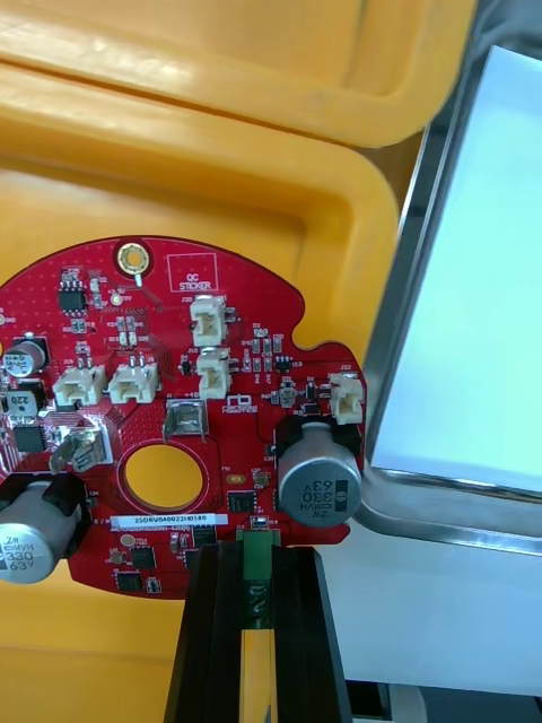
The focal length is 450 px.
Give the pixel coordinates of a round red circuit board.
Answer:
(169,417)

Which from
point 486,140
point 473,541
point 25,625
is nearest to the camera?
point 486,140

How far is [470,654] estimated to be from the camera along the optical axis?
0.289 metres

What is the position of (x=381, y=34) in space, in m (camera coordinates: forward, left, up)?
(0.172, -0.047, 0.124)

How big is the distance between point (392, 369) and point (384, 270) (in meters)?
0.089

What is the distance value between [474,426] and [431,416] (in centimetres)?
2.6

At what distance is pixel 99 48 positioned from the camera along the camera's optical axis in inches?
5.05

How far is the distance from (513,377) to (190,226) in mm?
186

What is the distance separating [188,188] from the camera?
0.620ft

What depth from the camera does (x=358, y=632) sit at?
0.275 metres

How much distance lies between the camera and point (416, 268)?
0.216 metres

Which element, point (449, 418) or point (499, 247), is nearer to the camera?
point (499, 247)

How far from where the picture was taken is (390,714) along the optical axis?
295 mm

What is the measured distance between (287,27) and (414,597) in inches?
12.39

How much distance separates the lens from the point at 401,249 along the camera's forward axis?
19.5 cm

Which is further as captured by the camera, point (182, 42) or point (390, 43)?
point (182, 42)

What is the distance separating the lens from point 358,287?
15.2 cm

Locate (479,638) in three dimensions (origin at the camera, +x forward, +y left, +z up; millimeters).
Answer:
(286, -143, -188)
